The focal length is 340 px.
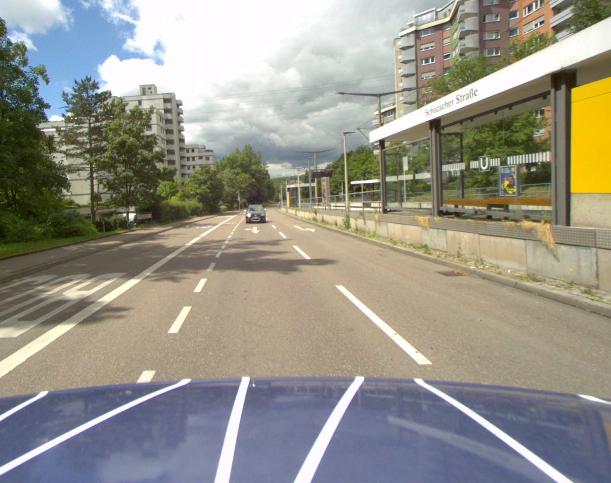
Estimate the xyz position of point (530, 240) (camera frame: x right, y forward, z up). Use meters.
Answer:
(3.76, 6.67, 0.06)

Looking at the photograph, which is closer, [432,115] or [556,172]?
[556,172]

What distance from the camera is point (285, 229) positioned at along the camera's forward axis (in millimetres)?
20973

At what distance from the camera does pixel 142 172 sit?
22.8 metres

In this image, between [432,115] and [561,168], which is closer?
[561,168]

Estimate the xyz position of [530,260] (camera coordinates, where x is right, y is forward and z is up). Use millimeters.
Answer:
(3762, 6699, -281)

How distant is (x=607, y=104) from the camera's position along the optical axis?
5162 millimetres

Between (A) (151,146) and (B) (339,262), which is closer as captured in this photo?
(B) (339,262)

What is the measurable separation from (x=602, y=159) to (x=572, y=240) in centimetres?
124

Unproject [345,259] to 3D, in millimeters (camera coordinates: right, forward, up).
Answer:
(1000, 9936, -478)

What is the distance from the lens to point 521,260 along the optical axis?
6.91 metres

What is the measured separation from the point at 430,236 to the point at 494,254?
7.76ft

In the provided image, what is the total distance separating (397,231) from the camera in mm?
11965

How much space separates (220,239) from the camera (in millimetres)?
15990

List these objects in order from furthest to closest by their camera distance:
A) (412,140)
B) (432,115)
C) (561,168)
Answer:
(412,140)
(432,115)
(561,168)

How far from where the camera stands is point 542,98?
6911mm

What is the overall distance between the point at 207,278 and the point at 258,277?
3.83ft

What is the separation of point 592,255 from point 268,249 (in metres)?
8.56

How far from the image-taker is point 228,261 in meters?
9.75

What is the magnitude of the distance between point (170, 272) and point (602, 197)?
8099 mm

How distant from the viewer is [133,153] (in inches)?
867

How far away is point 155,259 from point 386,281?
6965mm

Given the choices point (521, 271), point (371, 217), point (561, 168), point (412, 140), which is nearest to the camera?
point (561, 168)
